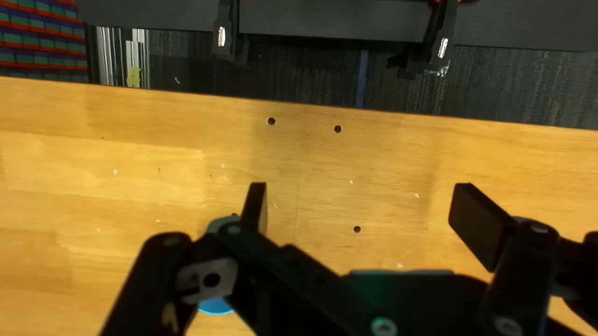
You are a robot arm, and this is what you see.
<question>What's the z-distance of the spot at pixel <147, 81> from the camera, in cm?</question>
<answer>130.1 cm.</answer>
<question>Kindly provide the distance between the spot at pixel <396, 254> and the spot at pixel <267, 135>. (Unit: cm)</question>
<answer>22.7 cm.</answer>
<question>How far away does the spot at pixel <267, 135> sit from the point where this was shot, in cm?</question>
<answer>42.4 cm.</answer>
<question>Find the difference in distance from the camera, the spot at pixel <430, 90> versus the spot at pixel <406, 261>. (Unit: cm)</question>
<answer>78.5 cm.</answer>
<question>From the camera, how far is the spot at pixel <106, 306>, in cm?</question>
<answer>49.5 cm.</answer>
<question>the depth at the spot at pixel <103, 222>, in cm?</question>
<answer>46.6 cm.</answer>
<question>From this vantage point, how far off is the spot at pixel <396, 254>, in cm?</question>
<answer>44.6 cm.</answer>
